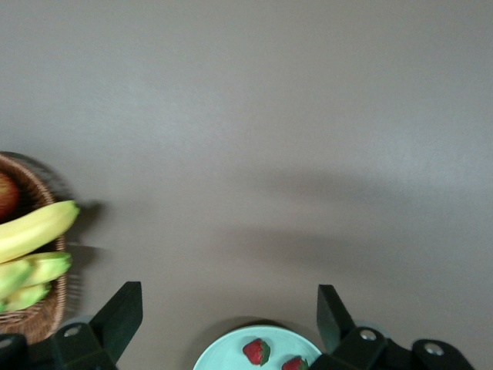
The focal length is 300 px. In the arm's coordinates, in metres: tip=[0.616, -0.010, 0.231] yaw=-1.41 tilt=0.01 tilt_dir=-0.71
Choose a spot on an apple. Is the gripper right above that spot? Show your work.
Apple: pixel (6, 194)
Going straight down, the gripper lands at: (240, 221)
Gap right in the image ≈ -0.272 m
Gap up in the image ≈ 0.045 m
Image right, in the arm's axes = (cos(yaw), sin(yaw)) = (cos(-1.41), sin(-1.41)) = (0.160, -0.987)
Image up, in the arm's axes = (-sin(yaw), cos(yaw)) = (0.987, 0.160)
Move = gap right · image right + gap up · image up = -0.272 · (0.160, -0.987) + 0.045 · (0.987, 0.160) = (0.001, 0.276) m
Goal = tip + move = (0.616, -0.010) + (0.001, 0.276) = (0.617, 0.266) m
Distance to move = √(0.001² + 0.276²) = 0.276 m
Lined up (within 0.02 m)? 0.276 ≥ 0.02, so no
